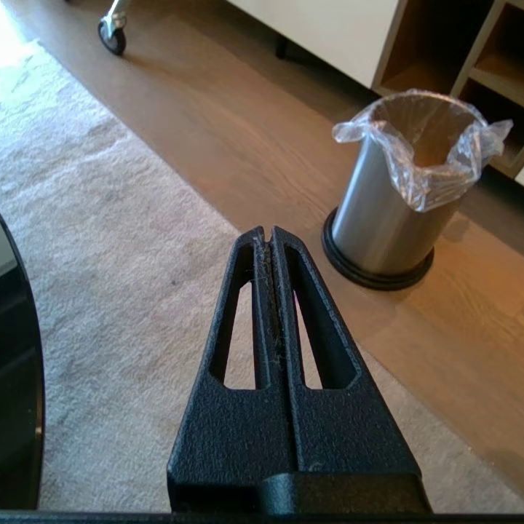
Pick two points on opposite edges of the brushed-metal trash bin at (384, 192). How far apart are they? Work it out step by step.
True size ≈ 37.1 cm
Opposite edges: (338, 269), (444, 95)
Apparent size = √((444 - 338)² + (269 - 95)²) = 204 px
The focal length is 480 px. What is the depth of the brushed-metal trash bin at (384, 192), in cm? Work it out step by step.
Distance = focal length × true size / apparent size = 480 × 37.1 / 204 = 87.3 cm
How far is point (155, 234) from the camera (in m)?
1.026
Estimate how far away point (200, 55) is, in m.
1.432
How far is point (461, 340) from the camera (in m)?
0.905
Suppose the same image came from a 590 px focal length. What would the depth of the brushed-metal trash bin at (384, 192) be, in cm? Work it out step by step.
Distance = focal length × true size / apparent size = 590 × 37.1 / 204 = 107.3 cm
